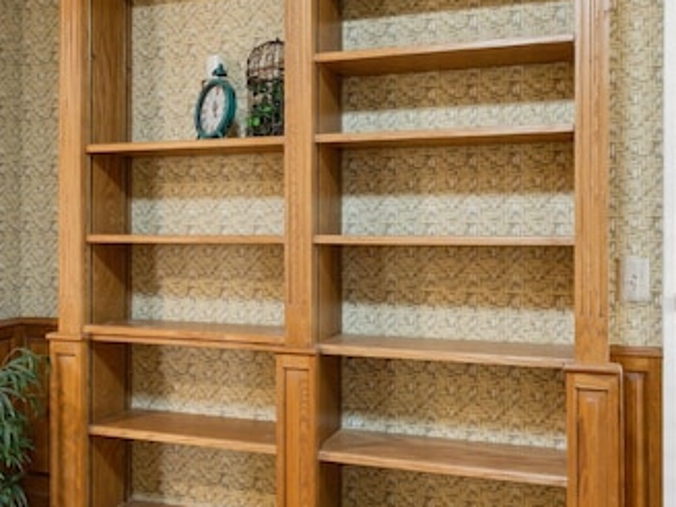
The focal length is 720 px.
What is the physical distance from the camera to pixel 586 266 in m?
2.21

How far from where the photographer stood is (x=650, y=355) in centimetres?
243

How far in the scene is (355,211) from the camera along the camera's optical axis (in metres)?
2.73

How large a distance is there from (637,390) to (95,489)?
2.06 meters

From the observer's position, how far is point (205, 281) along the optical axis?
297 cm

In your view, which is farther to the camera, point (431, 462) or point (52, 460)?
point (52, 460)

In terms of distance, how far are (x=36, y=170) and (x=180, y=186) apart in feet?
2.46

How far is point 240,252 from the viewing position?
2.92 meters

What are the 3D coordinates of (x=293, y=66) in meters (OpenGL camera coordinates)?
(-0.15, 0.64, -2.47)

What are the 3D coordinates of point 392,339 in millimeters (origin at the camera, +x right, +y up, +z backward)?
(197, -308, -2627)

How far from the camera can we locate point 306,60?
2.46 m

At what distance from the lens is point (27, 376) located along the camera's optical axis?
2711mm

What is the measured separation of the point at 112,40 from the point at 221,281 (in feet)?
3.55

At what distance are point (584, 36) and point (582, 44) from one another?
25 millimetres

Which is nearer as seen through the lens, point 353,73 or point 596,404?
point 596,404

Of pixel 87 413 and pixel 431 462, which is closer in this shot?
pixel 431 462

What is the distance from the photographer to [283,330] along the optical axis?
2684 millimetres

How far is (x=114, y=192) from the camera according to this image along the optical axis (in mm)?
2956

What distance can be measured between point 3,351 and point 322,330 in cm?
152

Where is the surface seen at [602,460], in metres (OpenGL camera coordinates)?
(0.79, -0.62, -2.19)

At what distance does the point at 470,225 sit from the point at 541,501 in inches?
39.3
